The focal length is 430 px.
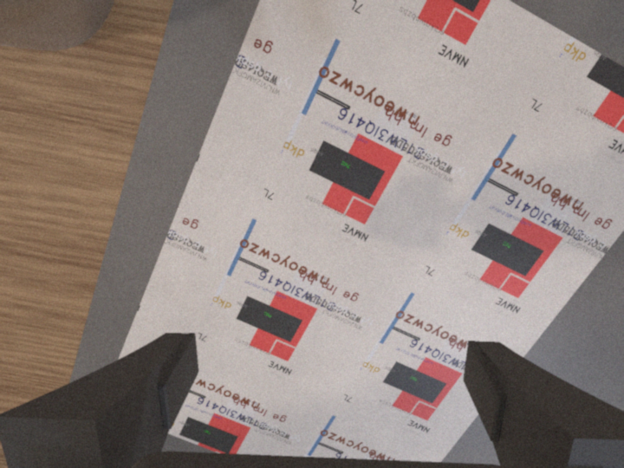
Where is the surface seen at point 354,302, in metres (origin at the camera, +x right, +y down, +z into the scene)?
(0.024, 0.038, 0.236)

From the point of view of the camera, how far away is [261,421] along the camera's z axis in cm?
26.6

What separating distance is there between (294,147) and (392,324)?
112 millimetres

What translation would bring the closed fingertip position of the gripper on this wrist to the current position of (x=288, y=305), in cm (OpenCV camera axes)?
(-1.8, 0.4, 11.3)

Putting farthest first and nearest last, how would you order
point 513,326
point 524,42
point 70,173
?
point 513,326, point 70,173, point 524,42

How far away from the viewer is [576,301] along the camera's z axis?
0.23m

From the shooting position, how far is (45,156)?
0.702ft

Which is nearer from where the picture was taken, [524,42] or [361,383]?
[524,42]

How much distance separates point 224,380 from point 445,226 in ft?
0.51

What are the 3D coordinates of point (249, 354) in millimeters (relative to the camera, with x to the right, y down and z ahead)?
(-37, 70, 249)

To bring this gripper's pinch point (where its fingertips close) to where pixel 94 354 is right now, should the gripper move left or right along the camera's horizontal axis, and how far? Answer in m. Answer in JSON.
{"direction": "left", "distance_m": 0.134}

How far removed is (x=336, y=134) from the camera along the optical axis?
0.675 feet

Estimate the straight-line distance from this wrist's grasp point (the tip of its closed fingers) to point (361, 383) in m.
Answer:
0.14

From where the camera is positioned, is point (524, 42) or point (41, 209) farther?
point (41, 209)

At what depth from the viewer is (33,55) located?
0.650 feet

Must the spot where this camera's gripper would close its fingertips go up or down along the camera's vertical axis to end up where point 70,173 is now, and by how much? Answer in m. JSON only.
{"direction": "up", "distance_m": 0.066}

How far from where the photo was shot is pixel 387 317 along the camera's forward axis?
238mm

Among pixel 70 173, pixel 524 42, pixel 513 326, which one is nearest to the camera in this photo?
pixel 524 42

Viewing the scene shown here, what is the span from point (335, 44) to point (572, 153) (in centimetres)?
12.5

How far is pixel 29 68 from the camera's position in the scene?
200 millimetres

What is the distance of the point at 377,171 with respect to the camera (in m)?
0.21

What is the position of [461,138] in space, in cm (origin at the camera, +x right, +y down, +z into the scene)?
(7.2, -4.6, 20.5)

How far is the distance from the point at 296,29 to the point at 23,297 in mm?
209

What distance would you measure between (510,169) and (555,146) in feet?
0.07

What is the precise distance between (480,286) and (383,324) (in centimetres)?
5.7

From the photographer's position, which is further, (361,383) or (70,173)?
(361,383)

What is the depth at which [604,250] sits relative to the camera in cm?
22.2
